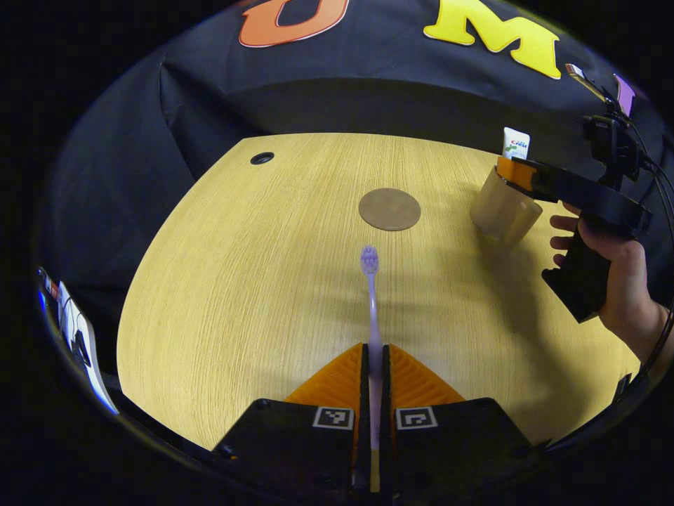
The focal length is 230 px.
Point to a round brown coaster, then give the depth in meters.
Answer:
[390,209], 0.298 meters

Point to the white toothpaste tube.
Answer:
(516, 143)

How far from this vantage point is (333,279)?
0.781ft

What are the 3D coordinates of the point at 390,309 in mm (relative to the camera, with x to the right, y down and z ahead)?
(53, 65, 214)

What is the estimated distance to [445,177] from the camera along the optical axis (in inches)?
13.72

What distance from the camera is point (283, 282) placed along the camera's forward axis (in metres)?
0.239

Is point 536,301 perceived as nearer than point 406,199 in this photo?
Yes

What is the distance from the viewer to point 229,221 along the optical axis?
30.1 centimetres

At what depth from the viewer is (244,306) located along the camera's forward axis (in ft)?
0.731

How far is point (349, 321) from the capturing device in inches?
8.22

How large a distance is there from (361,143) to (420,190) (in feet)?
0.683

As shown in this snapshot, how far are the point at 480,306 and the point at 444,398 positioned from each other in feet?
0.582

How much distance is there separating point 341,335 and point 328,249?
11.2 cm

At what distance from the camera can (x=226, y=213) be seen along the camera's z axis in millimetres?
312

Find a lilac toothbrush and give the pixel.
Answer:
(371,281)

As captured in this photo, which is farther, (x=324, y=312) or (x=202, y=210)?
(x=202, y=210)

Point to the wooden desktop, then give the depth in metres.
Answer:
(227, 281), 0.242 metres

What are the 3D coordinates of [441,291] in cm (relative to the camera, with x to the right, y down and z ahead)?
(11.4, 4.8, 22.0)

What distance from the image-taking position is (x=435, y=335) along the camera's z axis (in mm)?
192

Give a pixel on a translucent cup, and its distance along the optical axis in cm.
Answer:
[502, 211], 22.5 cm

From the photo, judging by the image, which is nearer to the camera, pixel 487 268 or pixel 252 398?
pixel 252 398

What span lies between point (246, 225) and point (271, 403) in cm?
27.0
